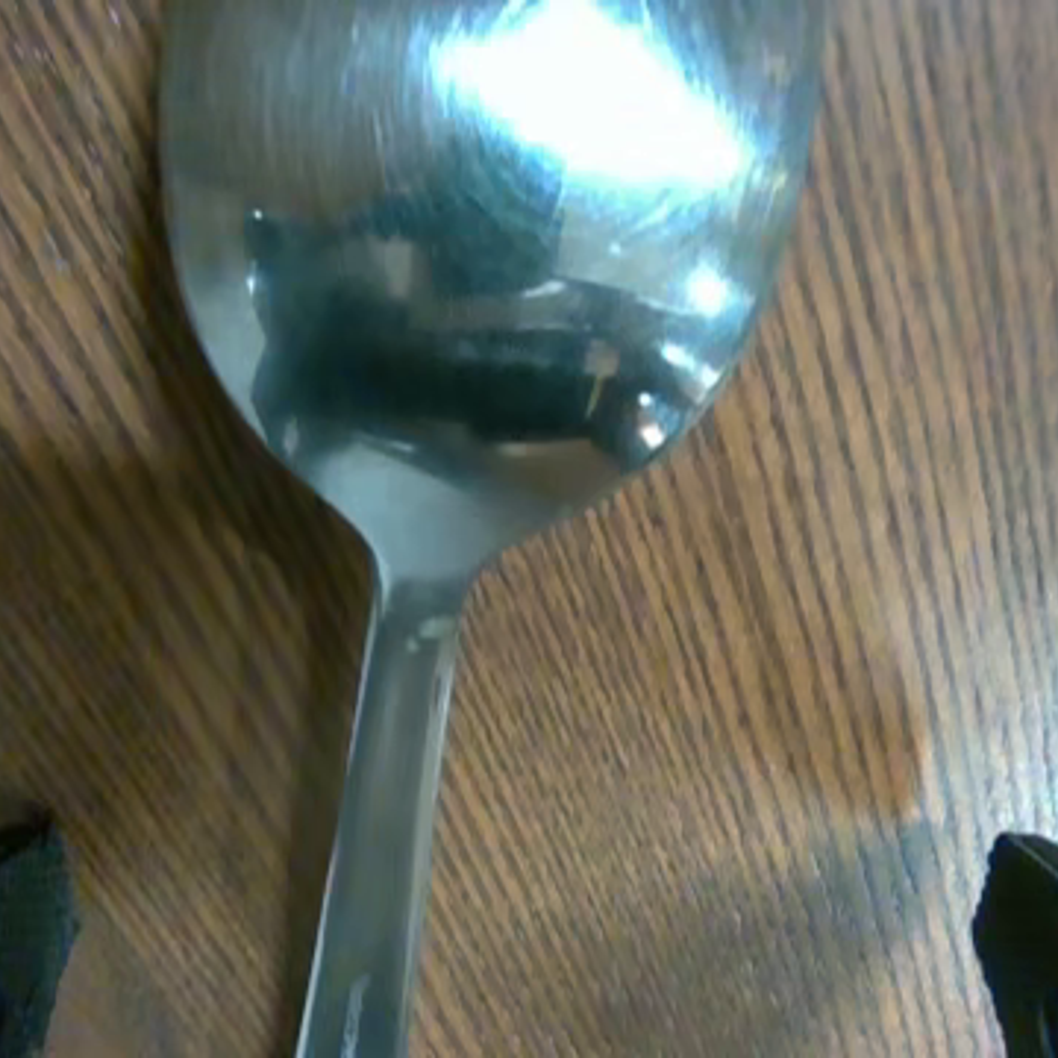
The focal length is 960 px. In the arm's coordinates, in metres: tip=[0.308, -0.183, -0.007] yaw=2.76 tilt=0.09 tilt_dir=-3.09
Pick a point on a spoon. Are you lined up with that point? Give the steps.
Spoon: pixel (483, 180)
Spot straight below the gripper: (512, 842)
Offset right in the picture ≈ -0.003 m
Offset up in the picture ≈ 0.064 m
Picture right, in the arm's axes = (cos(yaw), sin(yaw)) = (cos(2.76), sin(2.76)) = (-0.928, 0.372)
Picture up, in the arm's axes = (-sin(yaw), cos(yaw)) = (-0.372, -0.928)
Move = offset right × picture right + offset up × picture up = -0.003 × (-0.928, 0.372) + 0.064 × (-0.372, -0.928) = (-0.021, -0.061) m
New position = tip + move = (0.308, -0.183) + (-0.021, -0.061) = (0.287, -0.244) m
Distance to move = √((-0.021)² + (-0.061)²) = 0.065 m
Lined up (within 0.02 m)? 0.065 ≥ 0.02, so no
